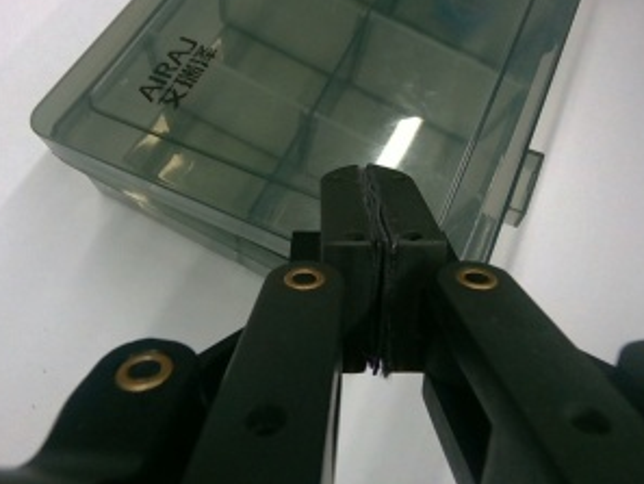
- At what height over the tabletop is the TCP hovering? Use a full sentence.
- The tool tip's height over the tabletop is 7.1 cm.
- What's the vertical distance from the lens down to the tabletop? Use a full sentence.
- The lens's height over the tabletop is 17.4 cm.
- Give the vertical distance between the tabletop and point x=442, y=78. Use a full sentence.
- Point x=442, y=78 is 2.8 cm above the tabletop.
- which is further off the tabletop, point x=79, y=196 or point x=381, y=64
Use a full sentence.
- The one that's higher is point x=381, y=64.
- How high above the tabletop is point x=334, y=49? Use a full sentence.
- Point x=334, y=49 is 1.6 cm above the tabletop.
